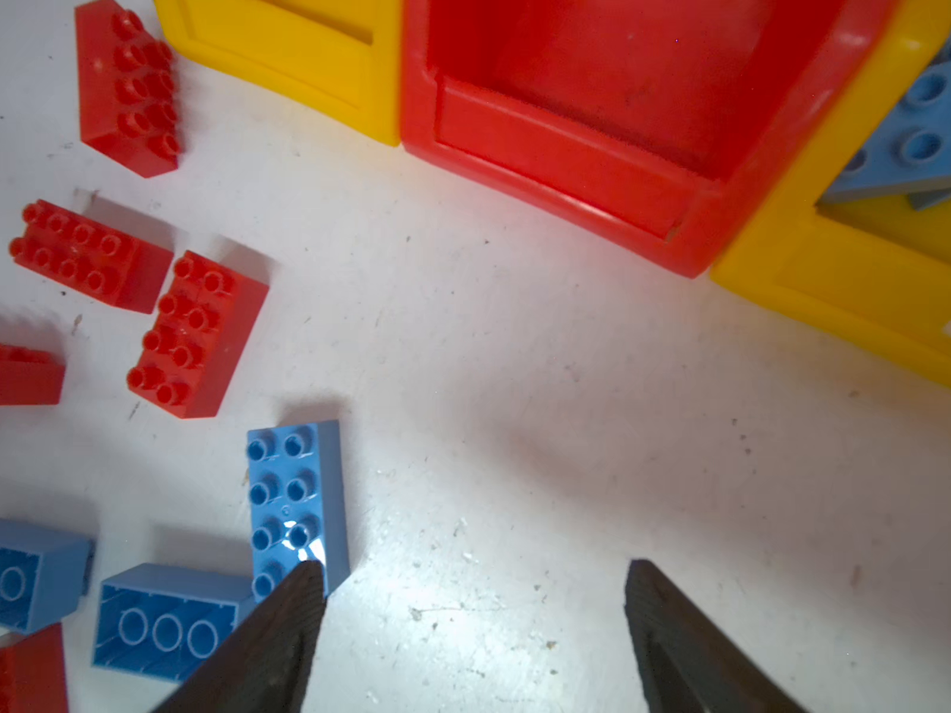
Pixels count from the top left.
How far must I push the gripper forward so the fingertips line up with the blue lego brick at (168, 610)? [inches] Return JSON. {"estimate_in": 1.7}
Estimate the straight-line distance from the gripper tips to the yellow container at (319, 50). [inches] Return JSON. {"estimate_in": 6.8}
To center the gripper's aim on the red container at (636, 114), which vertical direction in the camera picture? Return JSON. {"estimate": "up"}
